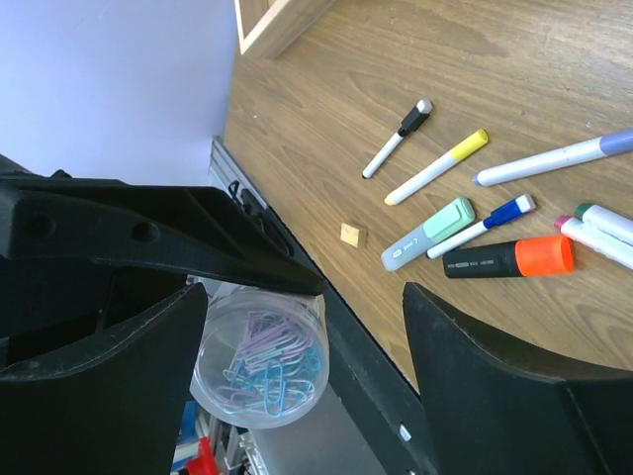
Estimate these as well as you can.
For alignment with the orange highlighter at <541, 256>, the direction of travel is right.
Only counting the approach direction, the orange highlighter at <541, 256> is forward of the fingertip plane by 8 cm.
